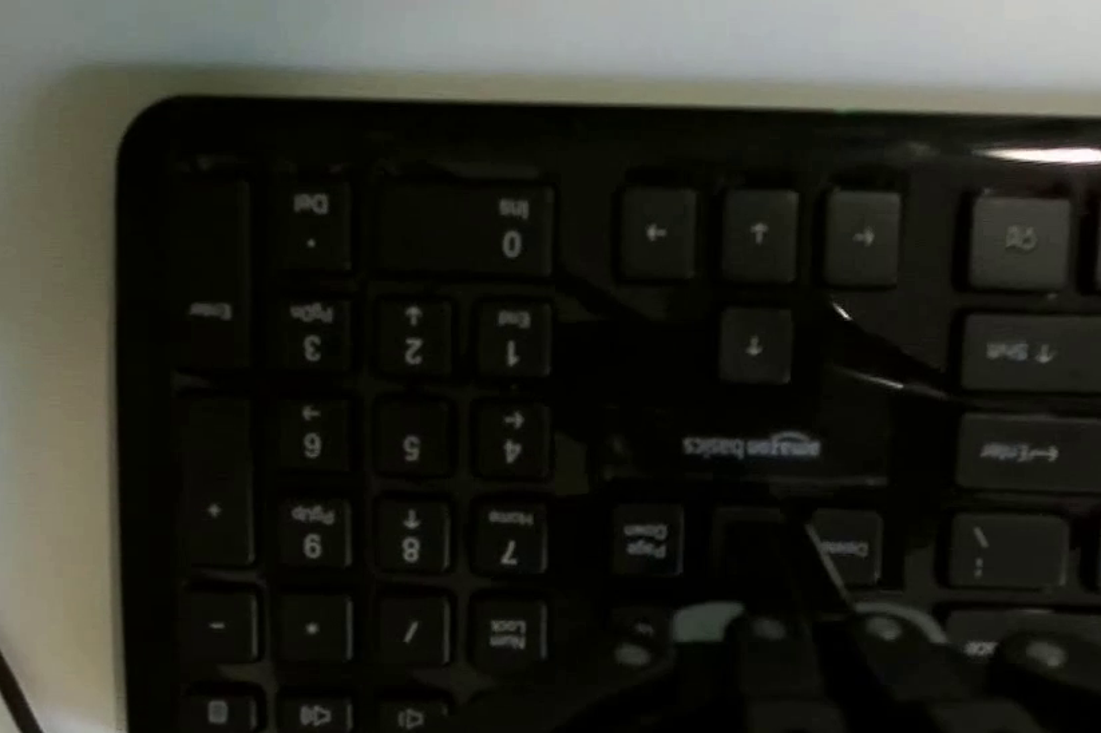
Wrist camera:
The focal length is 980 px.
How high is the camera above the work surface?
About 20.5 cm.

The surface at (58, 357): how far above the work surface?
About 0.0 cm.

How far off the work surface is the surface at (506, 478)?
About 2.0 cm.

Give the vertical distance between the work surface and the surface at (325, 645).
About 2.2 cm.

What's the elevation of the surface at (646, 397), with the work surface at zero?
About 1.8 cm.

